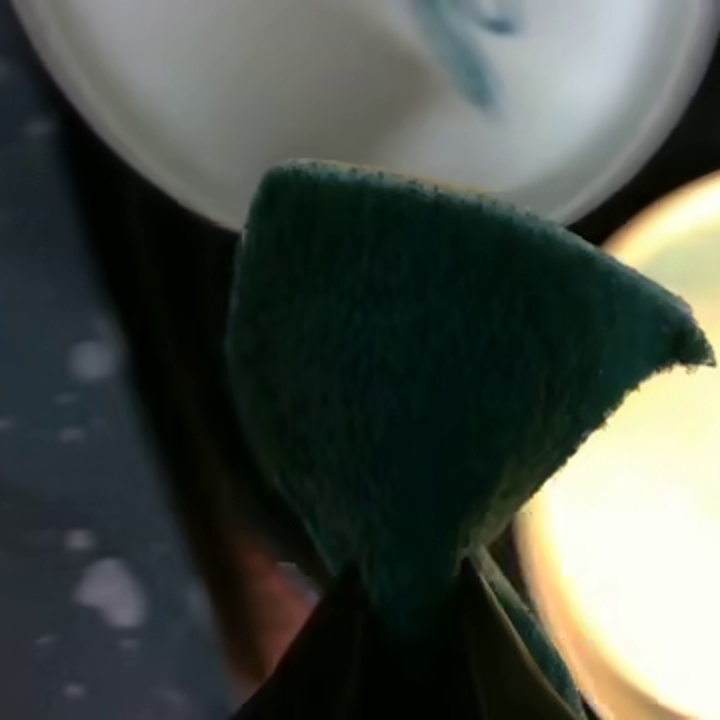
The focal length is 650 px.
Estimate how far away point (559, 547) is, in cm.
18.6
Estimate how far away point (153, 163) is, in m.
0.17
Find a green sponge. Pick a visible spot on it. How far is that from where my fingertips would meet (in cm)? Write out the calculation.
Where the fingertips would meet: pixel (401, 591), depth ~ 9.5 cm
Green sponge: pixel (445, 341), depth ~ 8.6 cm
Ahead = object depth - fingertip depth = 8.6 - 9.5 = -0.9 cm
Right of the fingertips ~ 0.6 cm
Down from the fingertips ~ -3.6 cm
Total distance = sqrt(ahead**2 + right**2 + down**2) = sqrt((-0.9)**2 + 0.6**2 + (-3.6)**2) = 3.8 cm
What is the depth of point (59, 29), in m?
0.17
